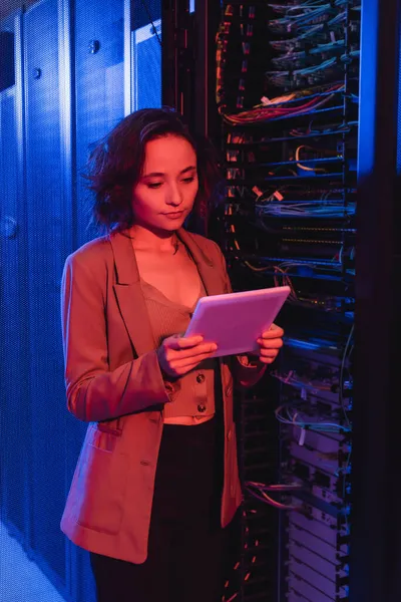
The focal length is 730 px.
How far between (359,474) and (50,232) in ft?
4.23

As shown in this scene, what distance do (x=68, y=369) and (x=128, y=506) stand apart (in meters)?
0.30

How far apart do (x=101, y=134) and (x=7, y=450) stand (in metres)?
1.02

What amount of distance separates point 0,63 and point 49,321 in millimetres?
791

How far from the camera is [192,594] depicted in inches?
63.7

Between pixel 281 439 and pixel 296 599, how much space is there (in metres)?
0.44

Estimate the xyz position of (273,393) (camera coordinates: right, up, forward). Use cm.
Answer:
(20, -26, 200)

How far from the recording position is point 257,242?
1991 millimetres

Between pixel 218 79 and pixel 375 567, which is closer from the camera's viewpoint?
pixel 375 567

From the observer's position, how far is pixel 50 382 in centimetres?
234

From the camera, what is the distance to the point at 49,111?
2.25 m

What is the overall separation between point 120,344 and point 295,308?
0.61m

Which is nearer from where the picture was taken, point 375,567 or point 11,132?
point 375,567

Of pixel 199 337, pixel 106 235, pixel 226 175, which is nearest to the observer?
pixel 199 337

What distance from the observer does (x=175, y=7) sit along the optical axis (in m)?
1.88

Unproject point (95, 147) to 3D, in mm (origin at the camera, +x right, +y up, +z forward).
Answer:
(-240, 350, 1662)

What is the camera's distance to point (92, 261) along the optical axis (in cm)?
153

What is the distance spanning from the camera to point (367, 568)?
1.43 metres

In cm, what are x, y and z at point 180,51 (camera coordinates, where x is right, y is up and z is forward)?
(-5, 65, 191)

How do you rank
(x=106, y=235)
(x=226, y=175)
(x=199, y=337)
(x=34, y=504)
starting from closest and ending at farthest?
(x=199, y=337) → (x=106, y=235) → (x=226, y=175) → (x=34, y=504)

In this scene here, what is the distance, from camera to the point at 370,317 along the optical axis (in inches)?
55.2

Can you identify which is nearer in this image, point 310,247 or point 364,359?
point 364,359

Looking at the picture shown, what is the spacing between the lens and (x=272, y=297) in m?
1.38
